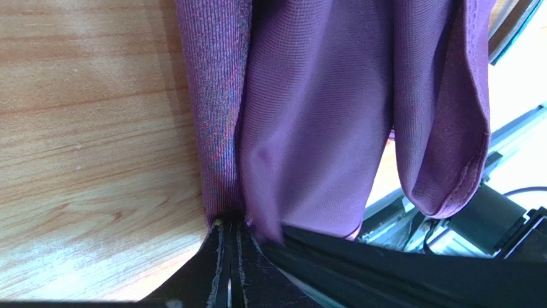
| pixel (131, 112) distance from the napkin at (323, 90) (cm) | 6 |
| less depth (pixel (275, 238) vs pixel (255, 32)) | pixel (255, 32) |
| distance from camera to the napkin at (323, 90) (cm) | 13 |
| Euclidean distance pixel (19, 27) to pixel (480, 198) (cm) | 46 |
